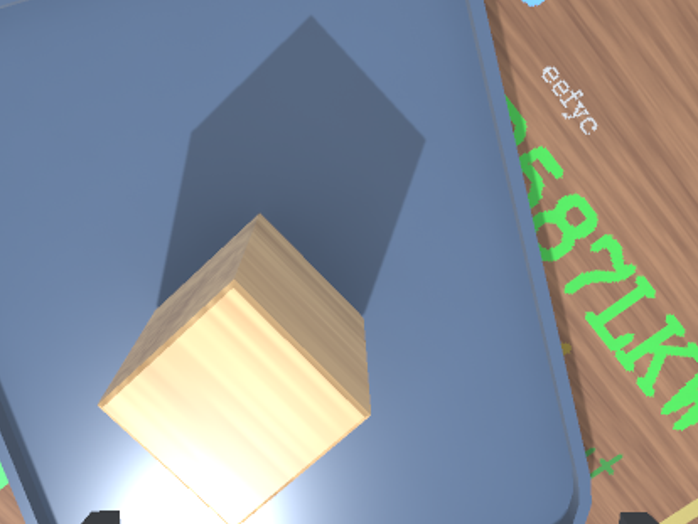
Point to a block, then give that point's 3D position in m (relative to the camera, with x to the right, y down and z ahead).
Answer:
[245, 374], at (-0.027, 0.029, 0.218)

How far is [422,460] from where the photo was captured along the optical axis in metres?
0.309

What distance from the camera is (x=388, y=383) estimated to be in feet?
0.985

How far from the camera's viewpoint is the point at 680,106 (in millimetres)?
277

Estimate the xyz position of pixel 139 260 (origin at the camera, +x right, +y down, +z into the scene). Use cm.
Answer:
(-7.2, -0.1, 28.6)

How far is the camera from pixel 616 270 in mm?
292

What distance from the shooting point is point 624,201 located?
28.5cm

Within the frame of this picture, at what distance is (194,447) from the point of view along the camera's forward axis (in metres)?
0.224

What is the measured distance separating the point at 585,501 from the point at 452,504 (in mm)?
47

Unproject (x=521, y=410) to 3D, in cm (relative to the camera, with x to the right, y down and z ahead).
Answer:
(6.1, 5.2, 30.4)

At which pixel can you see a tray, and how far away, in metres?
[157,160], 0.277 metres

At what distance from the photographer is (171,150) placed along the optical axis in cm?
27.6

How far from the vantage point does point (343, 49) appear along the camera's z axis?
0.876ft
